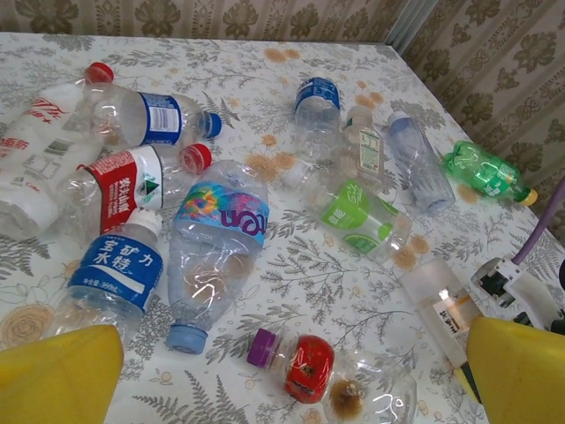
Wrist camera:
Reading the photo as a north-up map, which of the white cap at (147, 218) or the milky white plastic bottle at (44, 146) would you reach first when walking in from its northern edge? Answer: the milky white plastic bottle
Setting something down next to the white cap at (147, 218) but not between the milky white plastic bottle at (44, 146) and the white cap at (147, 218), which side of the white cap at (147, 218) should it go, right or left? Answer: right
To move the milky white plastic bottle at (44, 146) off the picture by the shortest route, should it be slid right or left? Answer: left
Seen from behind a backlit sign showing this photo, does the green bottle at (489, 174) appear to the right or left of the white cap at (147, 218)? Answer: left
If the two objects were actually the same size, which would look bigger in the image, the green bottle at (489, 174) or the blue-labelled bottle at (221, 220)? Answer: the blue-labelled bottle
